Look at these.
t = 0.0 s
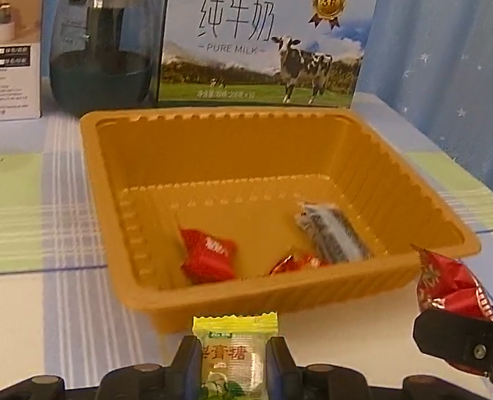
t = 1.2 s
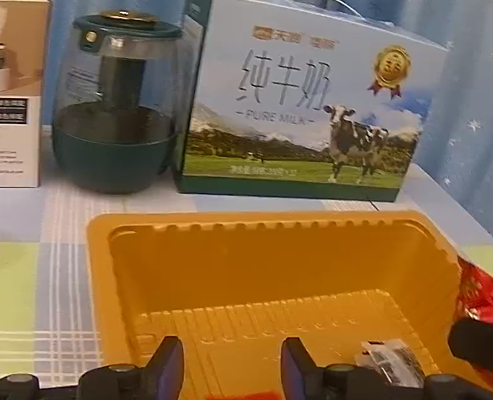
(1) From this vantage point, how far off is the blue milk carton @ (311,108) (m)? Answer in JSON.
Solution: {"estimate_m": 0.467}
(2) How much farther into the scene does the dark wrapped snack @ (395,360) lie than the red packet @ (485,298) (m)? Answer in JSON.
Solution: {"estimate_m": 0.100}
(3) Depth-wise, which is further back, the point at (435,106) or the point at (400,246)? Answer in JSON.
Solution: {"estimate": "point at (435,106)"}
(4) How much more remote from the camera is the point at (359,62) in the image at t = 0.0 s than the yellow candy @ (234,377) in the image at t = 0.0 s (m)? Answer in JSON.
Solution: {"estimate_m": 0.480}
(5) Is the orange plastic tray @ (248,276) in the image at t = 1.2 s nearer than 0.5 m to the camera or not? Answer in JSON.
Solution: {"estimate": true}
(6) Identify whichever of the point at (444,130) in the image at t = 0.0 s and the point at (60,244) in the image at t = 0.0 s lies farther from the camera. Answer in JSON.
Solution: {"estimate": "point at (444,130) in the image at t = 0.0 s"}
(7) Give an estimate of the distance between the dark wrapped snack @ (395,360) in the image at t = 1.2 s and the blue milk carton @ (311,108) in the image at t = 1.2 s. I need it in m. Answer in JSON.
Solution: {"estimate_m": 0.270}
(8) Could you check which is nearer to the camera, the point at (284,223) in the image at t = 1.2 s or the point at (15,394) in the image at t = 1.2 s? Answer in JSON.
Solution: {"estimate": "point at (15,394) in the image at t = 1.2 s"}
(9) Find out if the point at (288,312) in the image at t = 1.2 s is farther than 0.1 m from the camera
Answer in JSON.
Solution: {"estimate": true}
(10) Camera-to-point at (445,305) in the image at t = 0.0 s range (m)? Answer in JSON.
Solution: {"estimate_m": 0.177}
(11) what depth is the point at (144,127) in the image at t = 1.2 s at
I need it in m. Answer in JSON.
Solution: {"estimate_m": 0.420}
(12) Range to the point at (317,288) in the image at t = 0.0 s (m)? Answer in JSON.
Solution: {"estimate_m": 0.302}
